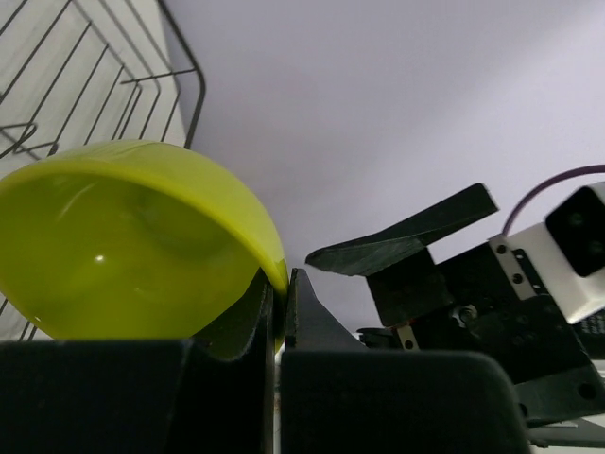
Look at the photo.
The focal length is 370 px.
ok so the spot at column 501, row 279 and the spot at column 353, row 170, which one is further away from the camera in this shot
the spot at column 353, row 170

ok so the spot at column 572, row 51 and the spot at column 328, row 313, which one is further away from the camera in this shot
the spot at column 572, row 51

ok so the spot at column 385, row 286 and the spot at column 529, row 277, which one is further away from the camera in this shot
the spot at column 385, row 286

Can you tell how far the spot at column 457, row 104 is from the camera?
about 23.7 inches

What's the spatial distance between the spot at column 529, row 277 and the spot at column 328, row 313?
about 7.1 inches

